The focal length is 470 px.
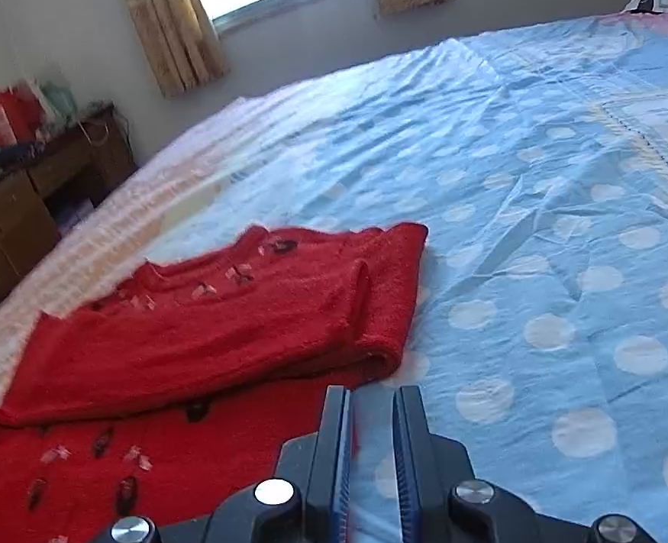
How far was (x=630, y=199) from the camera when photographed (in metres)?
0.319

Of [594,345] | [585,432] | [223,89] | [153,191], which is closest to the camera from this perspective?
[585,432]

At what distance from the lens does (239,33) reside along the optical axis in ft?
6.917

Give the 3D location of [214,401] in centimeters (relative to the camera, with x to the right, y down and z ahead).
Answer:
(-7.9, 8.4, 29.3)

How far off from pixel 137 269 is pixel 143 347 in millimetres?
183

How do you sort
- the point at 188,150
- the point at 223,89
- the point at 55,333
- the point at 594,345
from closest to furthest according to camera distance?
the point at 594,345 < the point at 55,333 < the point at 188,150 < the point at 223,89

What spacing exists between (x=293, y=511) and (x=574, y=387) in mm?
186

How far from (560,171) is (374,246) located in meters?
0.193

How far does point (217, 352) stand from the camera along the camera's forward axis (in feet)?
1.049

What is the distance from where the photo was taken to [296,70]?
7.172 ft

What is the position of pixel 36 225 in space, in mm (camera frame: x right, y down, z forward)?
(-1283, -199, 1725)

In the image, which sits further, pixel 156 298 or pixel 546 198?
pixel 156 298

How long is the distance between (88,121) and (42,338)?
2.110 meters

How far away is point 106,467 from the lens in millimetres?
270

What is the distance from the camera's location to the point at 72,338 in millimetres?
410

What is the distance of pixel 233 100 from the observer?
2297 millimetres

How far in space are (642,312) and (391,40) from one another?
6.986ft

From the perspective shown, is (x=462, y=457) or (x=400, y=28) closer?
(x=462, y=457)

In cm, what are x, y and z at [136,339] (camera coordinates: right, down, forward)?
(-17.2, 5.8, 38.1)

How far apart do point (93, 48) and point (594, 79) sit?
8.401 ft

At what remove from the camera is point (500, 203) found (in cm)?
38.6

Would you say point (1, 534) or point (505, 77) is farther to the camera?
point (505, 77)

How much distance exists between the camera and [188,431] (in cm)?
27.8
